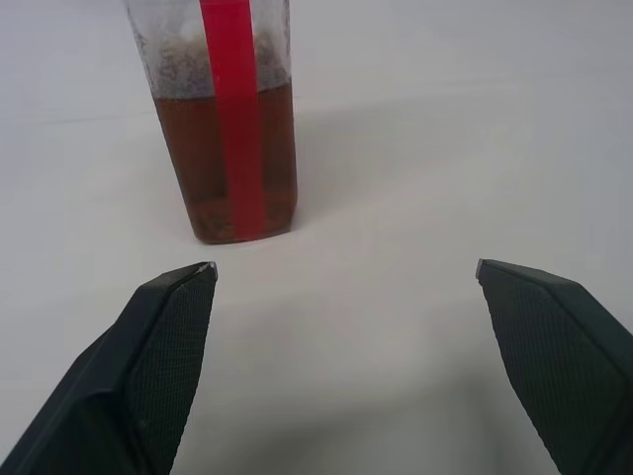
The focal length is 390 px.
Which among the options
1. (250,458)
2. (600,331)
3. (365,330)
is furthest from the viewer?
(365,330)

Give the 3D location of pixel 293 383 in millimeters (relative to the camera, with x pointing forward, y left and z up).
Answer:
(106, 7, -39)

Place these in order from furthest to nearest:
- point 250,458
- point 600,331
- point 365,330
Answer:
point 365,330
point 250,458
point 600,331

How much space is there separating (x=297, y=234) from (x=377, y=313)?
4.9 centimetres

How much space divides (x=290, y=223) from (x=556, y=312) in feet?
0.34

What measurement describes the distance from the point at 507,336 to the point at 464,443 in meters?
0.03

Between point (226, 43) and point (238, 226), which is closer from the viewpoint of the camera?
point (226, 43)

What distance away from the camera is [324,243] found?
0.505ft

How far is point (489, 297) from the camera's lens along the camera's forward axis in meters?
0.10

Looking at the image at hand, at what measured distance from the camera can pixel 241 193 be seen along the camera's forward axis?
0.14 m

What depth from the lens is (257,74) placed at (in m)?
0.12

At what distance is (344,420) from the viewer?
0.10m

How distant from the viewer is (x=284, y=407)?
0.333ft

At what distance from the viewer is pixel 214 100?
0.390 ft

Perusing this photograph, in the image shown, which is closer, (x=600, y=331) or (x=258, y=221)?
(x=600, y=331)

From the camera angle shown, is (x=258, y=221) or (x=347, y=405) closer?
(x=347, y=405)

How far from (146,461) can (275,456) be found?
0.04m

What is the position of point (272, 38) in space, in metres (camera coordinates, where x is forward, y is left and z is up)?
(0.116, 0.013, 0.060)

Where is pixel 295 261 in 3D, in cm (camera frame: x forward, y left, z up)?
(14.7, 0.8, -0.8)

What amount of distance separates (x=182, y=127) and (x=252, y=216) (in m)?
0.04

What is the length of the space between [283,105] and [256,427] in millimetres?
98

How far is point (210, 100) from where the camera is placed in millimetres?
119

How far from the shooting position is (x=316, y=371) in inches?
4.37
